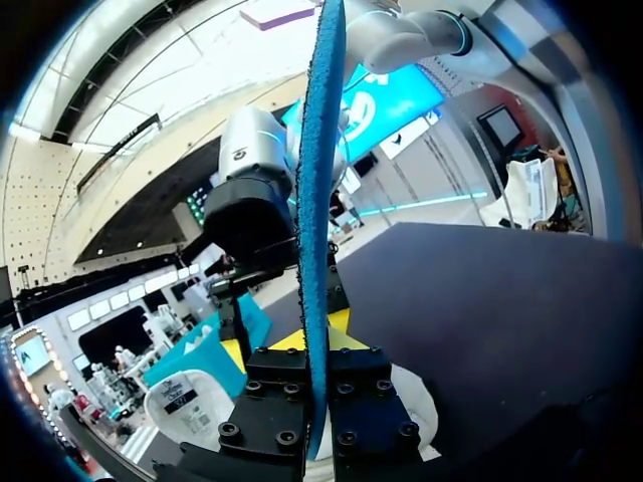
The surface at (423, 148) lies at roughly 325 cm from the camera.
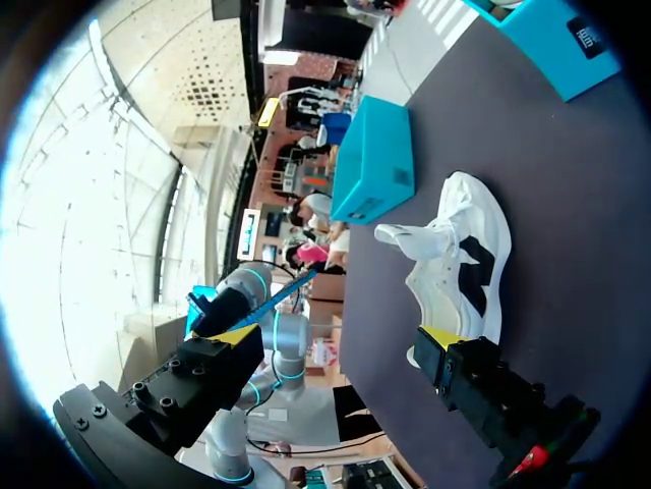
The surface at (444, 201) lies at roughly 29 cm from the camera.
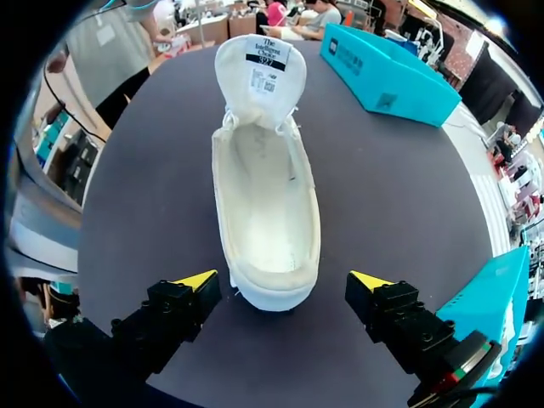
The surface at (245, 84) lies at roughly 13 cm from the camera.
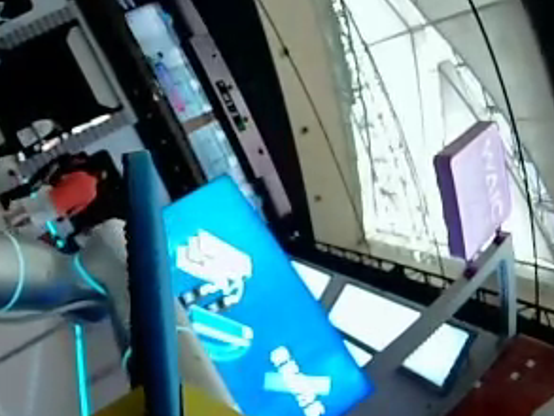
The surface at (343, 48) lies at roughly 607 cm from the camera.
